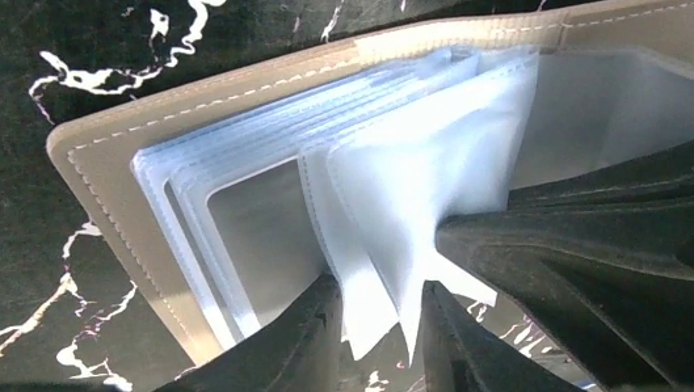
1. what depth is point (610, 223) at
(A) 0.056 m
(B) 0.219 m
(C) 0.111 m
C
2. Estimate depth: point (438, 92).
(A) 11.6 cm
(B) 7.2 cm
A
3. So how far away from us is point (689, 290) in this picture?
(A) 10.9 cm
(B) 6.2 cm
A
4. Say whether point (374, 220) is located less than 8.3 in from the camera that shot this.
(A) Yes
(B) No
A
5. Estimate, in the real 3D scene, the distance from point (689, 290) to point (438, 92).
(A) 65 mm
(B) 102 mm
A
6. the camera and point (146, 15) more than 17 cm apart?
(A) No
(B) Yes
A
